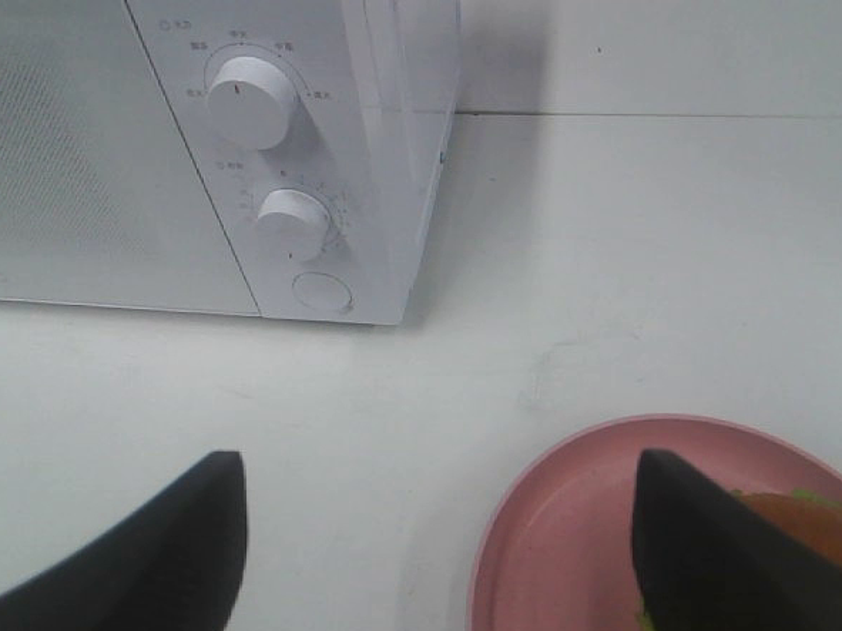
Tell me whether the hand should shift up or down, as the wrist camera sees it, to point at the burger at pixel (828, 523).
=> down
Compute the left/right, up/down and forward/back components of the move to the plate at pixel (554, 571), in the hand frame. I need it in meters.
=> right by 0.061 m, down by 0.174 m and forward by 0.184 m
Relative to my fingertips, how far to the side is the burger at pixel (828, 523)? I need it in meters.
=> right by 0.145 m
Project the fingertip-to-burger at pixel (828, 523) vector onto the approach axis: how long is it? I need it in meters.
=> roughly 0.115 m
